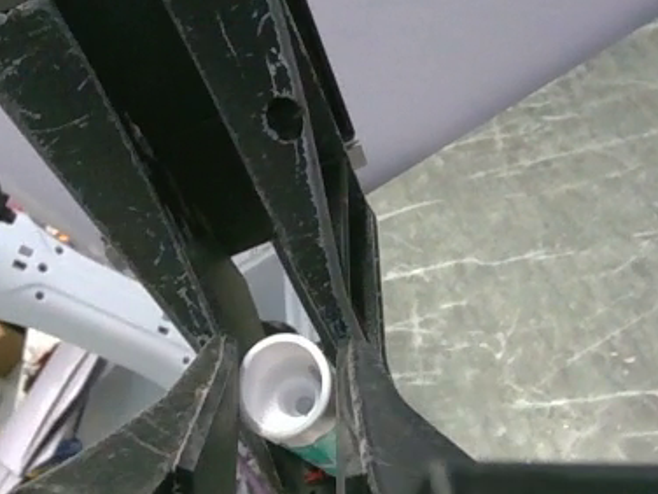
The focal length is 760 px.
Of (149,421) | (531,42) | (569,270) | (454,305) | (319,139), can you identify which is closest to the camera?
(149,421)

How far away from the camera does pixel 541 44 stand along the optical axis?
2.407 ft

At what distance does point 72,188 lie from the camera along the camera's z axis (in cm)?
16.0

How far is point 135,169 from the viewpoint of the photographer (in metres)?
0.159

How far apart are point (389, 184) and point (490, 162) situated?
0.121 meters

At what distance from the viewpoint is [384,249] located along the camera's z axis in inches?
30.16

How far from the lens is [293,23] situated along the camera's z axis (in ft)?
0.593

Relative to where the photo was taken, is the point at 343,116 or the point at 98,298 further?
the point at 98,298

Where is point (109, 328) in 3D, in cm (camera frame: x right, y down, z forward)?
(-15.0, 5.6, 51.9)

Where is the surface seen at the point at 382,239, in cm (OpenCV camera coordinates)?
(5.5, -0.8, 77.8)

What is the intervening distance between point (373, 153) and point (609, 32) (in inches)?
10.19

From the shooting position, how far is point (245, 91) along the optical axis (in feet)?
0.513

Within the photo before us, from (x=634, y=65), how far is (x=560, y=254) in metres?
0.200

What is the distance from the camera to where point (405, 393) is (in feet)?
2.132

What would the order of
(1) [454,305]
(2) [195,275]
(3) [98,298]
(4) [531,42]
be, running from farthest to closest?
(4) [531,42] > (1) [454,305] > (3) [98,298] > (2) [195,275]

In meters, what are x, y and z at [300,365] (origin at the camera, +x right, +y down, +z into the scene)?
(-0.006, 0.023, 0.151)

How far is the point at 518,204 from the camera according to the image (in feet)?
2.244

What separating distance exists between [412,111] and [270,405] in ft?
2.159

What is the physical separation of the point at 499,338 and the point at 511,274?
61 millimetres

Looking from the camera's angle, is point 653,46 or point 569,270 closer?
point 569,270

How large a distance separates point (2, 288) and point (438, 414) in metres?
0.345

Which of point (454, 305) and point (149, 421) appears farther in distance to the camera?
point (454, 305)

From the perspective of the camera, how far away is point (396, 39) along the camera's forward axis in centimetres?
72.1
